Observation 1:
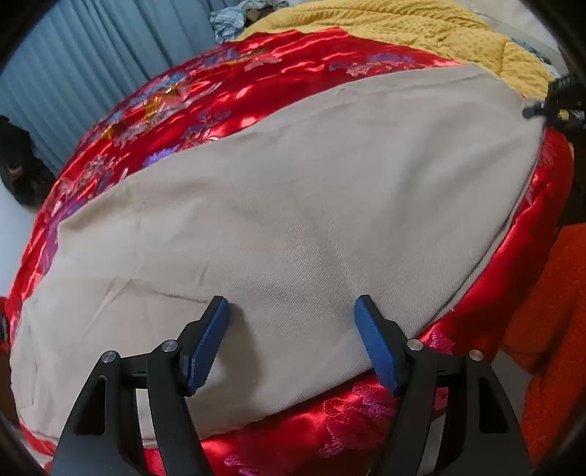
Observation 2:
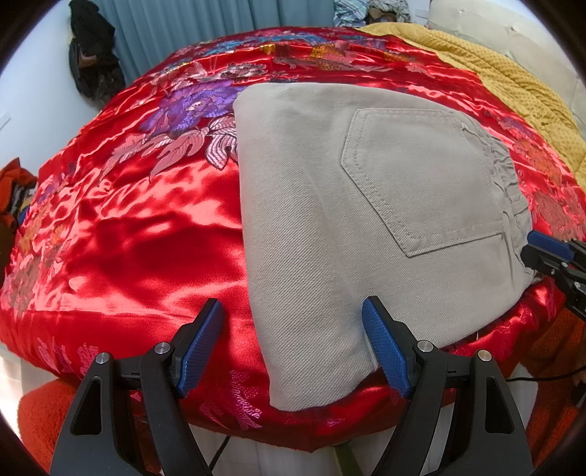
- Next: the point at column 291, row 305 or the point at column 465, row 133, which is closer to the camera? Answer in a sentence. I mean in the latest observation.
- For the point at column 291, row 305 versus the point at column 465, row 133, closer to the camera is the point at column 291, row 305.
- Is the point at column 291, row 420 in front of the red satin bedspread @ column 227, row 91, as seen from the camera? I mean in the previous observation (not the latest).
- yep
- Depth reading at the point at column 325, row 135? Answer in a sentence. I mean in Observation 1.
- Relative to the camera, the point at column 325, row 135 sits at a depth of 6.2 inches.
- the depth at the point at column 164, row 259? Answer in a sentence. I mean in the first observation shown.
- From where the picture was taken, the point at column 164, row 259 is about 5.2 inches away.
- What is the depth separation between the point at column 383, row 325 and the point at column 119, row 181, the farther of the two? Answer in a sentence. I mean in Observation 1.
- How much farther the point at column 119, row 181 is than the point at column 383, row 325 from the camera: 6.6 inches.
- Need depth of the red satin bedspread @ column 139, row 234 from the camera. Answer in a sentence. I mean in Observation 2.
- Along the camera's viewing axis, the red satin bedspread @ column 139, row 234 is 6.1 inches out.
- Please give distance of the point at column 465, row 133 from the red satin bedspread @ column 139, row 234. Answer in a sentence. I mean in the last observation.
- The red satin bedspread @ column 139, row 234 lies at a distance from the point at column 465, row 133 of about 11.8 inches.
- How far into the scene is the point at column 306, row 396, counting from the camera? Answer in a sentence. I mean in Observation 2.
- From the look of it, the point at column 306, row 396 is 3.3 inches from the camera.
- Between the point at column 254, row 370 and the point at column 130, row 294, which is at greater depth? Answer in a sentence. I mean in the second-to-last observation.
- Between the point at column 254, row 370 and the point at column 130, row 294, the greater distance from the camera belongs to the point at column 130, row 294.
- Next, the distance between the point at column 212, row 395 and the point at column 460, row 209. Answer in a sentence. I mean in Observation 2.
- Measured in 3D, the distance from the point at column 212, row 395 to the point at column 460, row 209 is 7.7 inches.
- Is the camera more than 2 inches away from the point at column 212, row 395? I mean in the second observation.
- yep
